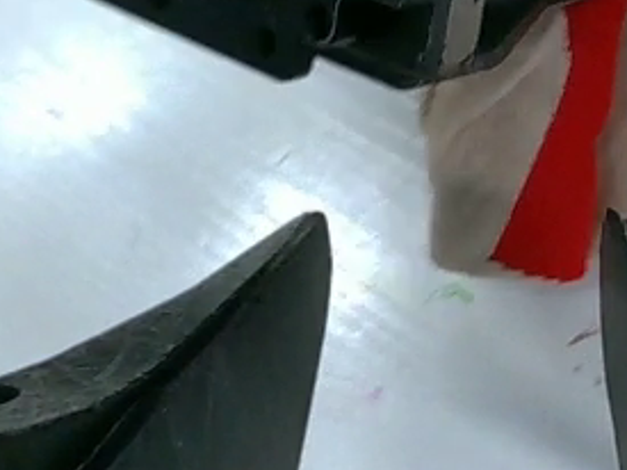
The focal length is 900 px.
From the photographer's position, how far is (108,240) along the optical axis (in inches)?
9.14

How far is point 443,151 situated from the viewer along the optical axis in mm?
177

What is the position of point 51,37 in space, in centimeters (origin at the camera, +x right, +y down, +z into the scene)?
(-6.3, -4.9, 23.2)

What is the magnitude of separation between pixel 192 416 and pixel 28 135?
0.16 meters

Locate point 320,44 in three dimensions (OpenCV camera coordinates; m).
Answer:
(0.001, -0.021, 0.098)

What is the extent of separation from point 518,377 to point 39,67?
0.14 meters

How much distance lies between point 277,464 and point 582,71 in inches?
3.98

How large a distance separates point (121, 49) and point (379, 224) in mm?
76

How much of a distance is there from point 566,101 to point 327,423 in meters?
0.10

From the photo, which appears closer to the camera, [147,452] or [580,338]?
[147,452]

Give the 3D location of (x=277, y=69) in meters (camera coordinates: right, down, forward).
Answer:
(-0.004, -0.020, 0.109)

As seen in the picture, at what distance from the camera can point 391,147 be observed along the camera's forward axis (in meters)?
0.21

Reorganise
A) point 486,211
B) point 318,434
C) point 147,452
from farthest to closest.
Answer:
point 318,434
point 486,211
point 147,452

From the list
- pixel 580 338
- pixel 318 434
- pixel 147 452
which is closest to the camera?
pixel 147 452

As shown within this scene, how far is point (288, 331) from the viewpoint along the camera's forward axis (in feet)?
0.42

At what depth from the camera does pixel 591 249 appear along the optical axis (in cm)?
19.2

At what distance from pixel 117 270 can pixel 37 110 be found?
0.04 metres

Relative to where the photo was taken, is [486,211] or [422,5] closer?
[422,5]

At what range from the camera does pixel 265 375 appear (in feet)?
0.38

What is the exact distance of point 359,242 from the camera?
0.695ft

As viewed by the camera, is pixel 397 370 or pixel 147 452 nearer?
pixel 147 452

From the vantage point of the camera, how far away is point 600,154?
0.18 m

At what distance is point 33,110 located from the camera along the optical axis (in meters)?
0.23
